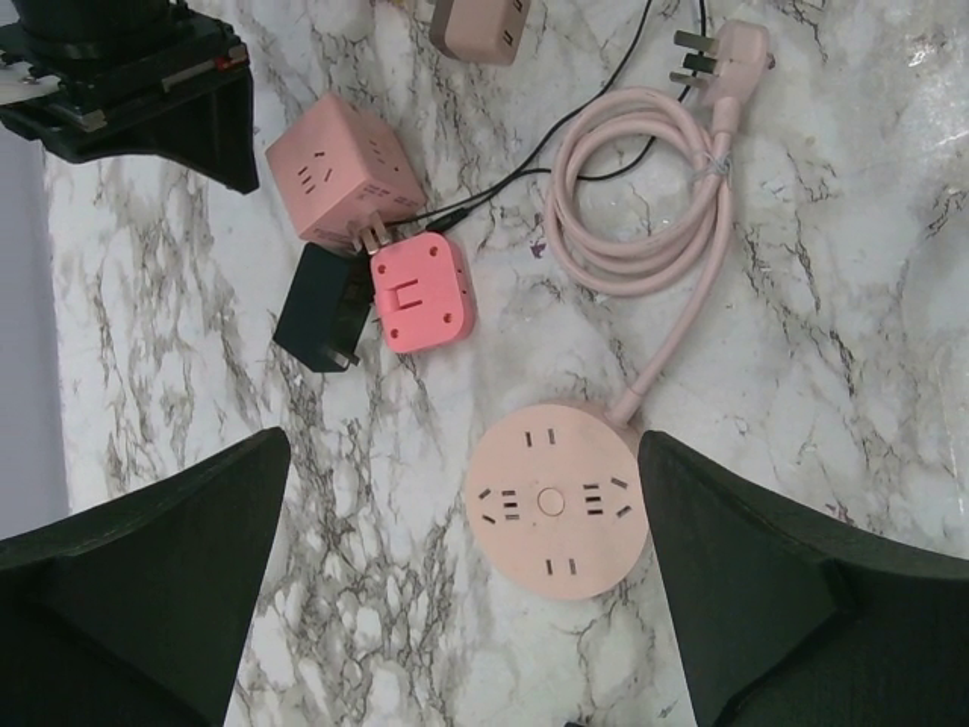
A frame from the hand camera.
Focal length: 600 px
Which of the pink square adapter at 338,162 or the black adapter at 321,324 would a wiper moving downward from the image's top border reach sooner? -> the pink square adapter
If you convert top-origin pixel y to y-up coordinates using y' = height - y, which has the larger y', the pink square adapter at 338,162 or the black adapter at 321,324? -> the pink square adapter
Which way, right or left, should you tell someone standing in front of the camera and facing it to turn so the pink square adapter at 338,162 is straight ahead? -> right
